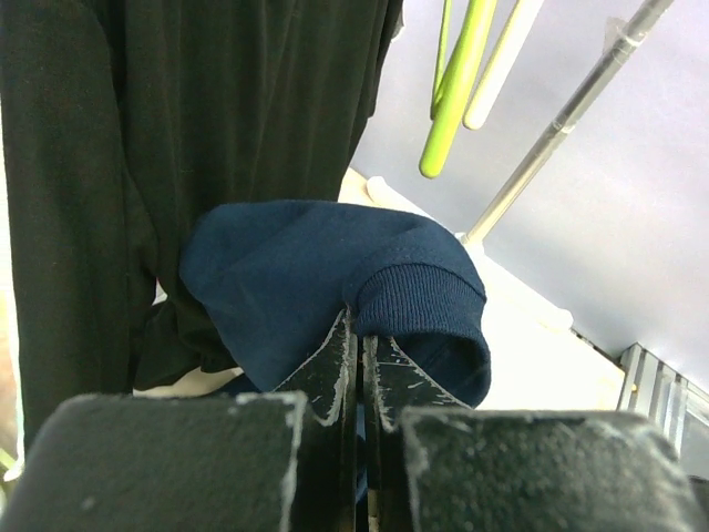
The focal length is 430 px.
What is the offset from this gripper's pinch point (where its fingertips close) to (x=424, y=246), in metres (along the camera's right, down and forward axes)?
(0.021, -0.026, -0.005)

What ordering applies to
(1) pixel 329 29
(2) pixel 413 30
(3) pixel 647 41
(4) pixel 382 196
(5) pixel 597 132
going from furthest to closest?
(4) pixel 382 196, (2) pixel 413 30, (5) pixel 597 132, (3) pixel 647 41, (1) pixel 329 29

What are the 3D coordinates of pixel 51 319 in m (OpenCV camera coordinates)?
(-0.132, 0.023, 0.183)

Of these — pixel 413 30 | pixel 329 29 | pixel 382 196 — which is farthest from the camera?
pixel 382 196

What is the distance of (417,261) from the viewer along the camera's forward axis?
137 millimetres

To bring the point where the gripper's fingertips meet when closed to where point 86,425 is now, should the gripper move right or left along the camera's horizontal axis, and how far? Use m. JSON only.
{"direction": "left", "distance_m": 0.022}

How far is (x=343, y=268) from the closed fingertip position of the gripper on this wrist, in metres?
0.02

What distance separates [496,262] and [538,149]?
239 mm

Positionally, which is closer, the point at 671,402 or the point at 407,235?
the point at 407,235

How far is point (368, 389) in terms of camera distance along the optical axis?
86 millimetres

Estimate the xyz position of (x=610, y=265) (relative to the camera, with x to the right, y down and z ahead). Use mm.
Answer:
(364, -2, 623)

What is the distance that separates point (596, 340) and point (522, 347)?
7.48 inches

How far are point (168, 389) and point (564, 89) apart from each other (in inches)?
22.18

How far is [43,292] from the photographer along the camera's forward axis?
17.5cm

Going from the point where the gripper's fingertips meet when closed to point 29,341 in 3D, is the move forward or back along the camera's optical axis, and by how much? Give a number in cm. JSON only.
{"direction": "forward", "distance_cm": 3.3}

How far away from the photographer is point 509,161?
608 millimetres

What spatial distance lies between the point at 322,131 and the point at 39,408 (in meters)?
0.29

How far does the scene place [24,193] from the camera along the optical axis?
15.5 cm

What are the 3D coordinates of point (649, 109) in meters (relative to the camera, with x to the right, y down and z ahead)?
(0.339, -0.184, 0.500)

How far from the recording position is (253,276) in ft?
0.57

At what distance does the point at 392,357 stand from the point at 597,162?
0.56 meters

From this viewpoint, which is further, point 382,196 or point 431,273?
point 382,196

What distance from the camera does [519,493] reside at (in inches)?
1.16

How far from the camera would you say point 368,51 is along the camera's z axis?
36.2cm

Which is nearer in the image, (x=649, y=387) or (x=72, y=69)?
(x=72, y=69)

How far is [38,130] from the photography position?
0.487 ft

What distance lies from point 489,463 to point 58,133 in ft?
0.59
